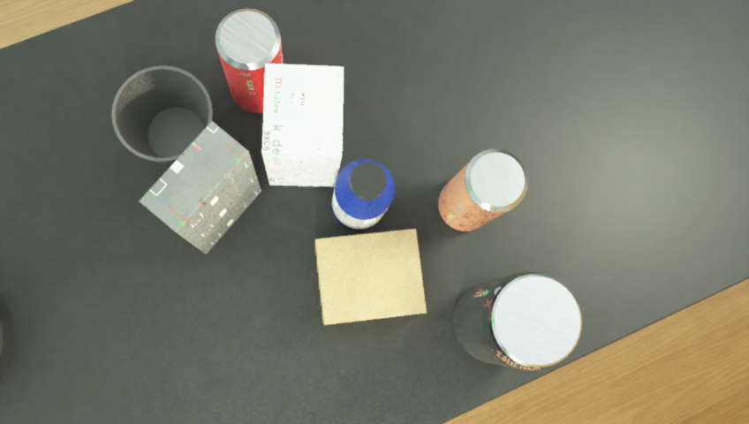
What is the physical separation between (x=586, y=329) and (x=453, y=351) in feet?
0.440

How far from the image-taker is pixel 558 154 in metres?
0.768

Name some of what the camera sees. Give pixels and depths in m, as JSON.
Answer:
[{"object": "bottle", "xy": [362, 194], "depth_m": 0.613}]

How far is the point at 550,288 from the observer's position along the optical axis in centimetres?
59.8

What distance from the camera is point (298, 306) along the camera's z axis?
2.368 feet

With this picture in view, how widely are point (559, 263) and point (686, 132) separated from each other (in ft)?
0.645

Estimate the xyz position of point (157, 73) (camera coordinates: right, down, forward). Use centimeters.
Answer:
(-19.2, -12.3, 67.1)

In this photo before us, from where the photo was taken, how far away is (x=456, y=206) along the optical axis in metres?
0.673

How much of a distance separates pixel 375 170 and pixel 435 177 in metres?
0.149

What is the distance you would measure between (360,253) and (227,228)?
130 millimetres

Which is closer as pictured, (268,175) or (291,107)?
(291,107)

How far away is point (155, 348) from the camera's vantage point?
0.704 m

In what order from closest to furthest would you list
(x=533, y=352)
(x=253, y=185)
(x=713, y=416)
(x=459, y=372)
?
1. (x=533, y=352)
2. (x=253, y=185)
3. (x=459, y=372)
4. (x=713, y=416)

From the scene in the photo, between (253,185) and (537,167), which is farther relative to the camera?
(537,167)

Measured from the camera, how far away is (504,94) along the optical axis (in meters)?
0.772

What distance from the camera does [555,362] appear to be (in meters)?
0.590

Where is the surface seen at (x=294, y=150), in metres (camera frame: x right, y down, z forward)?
(-0.064, -0.049, 0.602)

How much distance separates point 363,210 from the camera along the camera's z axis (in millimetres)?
641
